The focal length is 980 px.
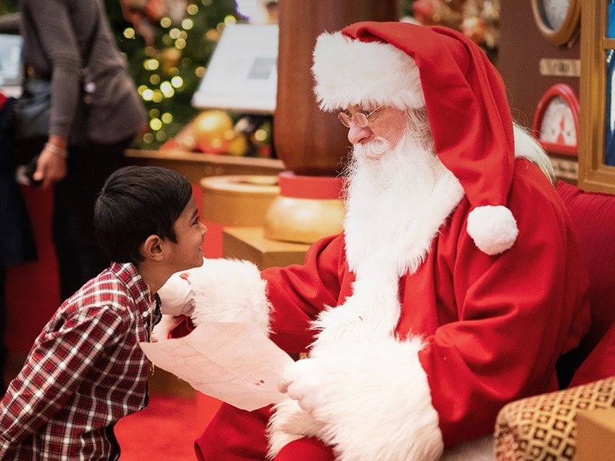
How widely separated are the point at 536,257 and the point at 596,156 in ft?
3.64

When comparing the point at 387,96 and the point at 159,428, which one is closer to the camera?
the point at 387,96

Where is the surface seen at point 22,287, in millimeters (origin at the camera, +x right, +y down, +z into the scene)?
(-1137, 227, 3933)

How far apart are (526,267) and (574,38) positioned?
1.77 m

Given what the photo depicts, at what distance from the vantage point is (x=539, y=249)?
167 centimetres

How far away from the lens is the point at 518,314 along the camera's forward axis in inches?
63.5

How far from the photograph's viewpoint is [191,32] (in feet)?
14.8

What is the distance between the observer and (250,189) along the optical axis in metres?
3.11

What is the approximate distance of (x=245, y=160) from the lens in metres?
4.02

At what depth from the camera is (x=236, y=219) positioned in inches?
123

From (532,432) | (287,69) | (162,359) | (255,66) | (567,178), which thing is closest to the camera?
(532,432)

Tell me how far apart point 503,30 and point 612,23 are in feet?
3.91

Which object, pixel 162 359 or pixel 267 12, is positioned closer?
pixel 162 359

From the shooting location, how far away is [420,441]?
159 centimetres

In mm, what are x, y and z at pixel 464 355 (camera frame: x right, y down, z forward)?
(258, 206, 1619)

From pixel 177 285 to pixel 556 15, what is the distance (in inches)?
74.0

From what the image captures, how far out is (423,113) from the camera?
6.38 ft

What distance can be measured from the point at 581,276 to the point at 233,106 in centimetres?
267

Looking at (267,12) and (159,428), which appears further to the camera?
(267,12)

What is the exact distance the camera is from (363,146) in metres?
1.96

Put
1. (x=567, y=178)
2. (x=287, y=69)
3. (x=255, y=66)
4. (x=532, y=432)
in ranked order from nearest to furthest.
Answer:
(x=532, y=432) → (x=287, y=69) → (x=567, y=178) → (x=255, y=66)

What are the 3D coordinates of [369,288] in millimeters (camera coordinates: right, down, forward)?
(117, 110, 1862)

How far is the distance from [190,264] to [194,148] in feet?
8.12
